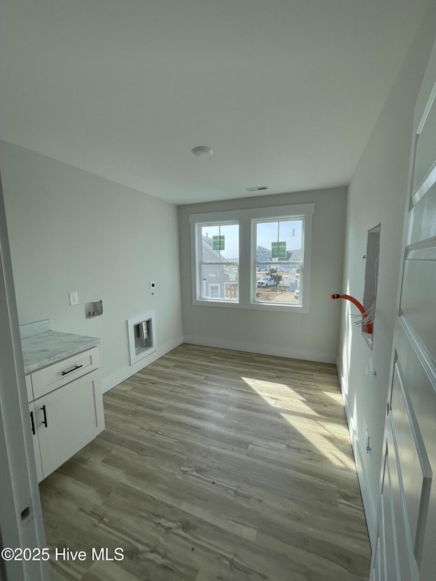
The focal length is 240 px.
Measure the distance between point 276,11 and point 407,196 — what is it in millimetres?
888

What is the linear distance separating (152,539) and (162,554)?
0.33 feet

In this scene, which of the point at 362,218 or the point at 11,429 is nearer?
the point at 11,429

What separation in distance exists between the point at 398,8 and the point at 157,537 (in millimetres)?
2721

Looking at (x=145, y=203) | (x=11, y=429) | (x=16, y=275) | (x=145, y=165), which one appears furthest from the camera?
(x=145, y=203)

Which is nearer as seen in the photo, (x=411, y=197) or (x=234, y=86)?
(x=411, y=197)

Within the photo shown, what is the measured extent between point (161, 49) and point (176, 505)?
8.26ft

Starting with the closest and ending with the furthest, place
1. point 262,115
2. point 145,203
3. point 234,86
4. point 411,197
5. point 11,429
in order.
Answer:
point 11,429 → point 411,197 → point 234,86 → point 262,115 → point 145,203

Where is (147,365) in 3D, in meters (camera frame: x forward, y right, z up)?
(3.51, -1.04, -1.10)

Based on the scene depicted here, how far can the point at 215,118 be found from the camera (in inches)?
62.9

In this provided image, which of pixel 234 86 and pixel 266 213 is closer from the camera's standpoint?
pixel 234 86

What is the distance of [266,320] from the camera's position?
3807mm

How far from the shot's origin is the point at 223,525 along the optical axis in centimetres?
140

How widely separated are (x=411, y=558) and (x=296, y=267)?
333 cm

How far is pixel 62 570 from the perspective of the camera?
1225 millimetres

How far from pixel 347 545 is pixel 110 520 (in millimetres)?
1364

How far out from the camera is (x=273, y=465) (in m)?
1.81

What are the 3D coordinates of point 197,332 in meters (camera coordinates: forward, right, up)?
(4.33, -0.38, -0.76)

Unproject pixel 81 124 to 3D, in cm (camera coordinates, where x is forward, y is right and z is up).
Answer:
(167, -95, 116)

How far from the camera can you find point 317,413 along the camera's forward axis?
240 centimetres

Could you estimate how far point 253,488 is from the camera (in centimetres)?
163

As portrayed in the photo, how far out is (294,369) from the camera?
3.33m

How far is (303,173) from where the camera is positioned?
266cm
